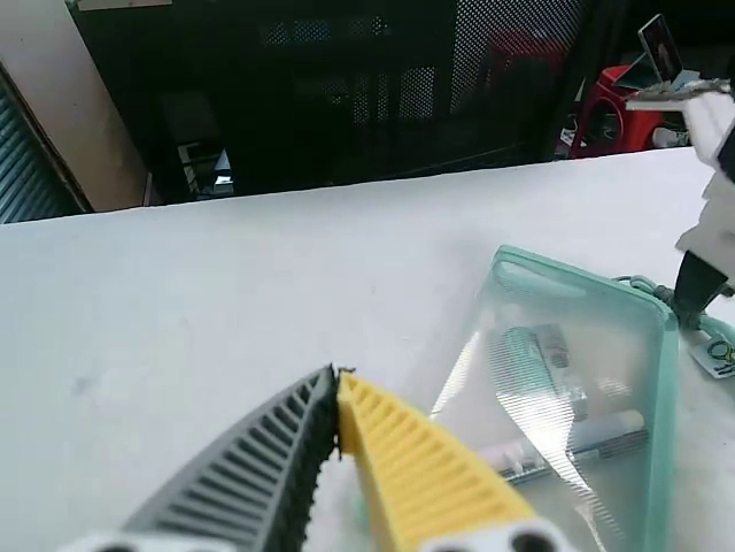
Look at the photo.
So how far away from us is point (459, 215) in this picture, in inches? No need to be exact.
Roughly 18 in.
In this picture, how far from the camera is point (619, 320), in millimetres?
356 mm, roughly.
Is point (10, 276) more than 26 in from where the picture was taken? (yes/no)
no
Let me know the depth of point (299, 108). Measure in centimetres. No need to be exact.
63 cm, roughly.
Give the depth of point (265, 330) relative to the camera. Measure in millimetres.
Somewhere near 367 mm.
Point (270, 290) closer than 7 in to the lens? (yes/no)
no
